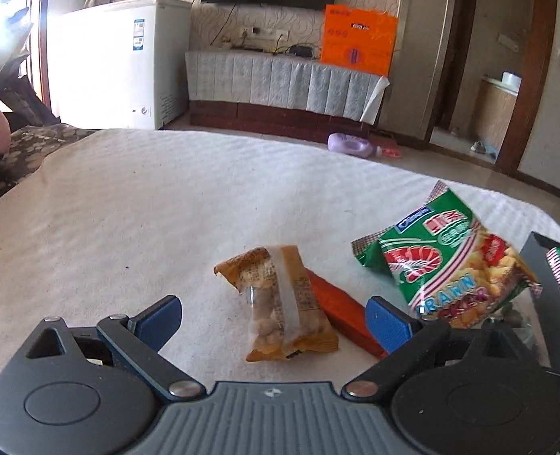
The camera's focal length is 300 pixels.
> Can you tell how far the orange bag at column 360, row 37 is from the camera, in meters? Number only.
1.40
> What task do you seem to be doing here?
I seem to be reaching for the packets on the table to pick one up.
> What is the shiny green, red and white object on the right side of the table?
It is a shiny packet that looks like a snack bag.
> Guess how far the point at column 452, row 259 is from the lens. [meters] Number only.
0.18
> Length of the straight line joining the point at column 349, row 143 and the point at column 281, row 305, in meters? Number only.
1.64
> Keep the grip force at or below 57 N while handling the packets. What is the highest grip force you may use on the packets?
The highest grip force I may use is 57 N.
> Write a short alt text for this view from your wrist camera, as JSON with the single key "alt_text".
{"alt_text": "Black gripper fingers over a pale tabletop with several wrapped packets on it"}
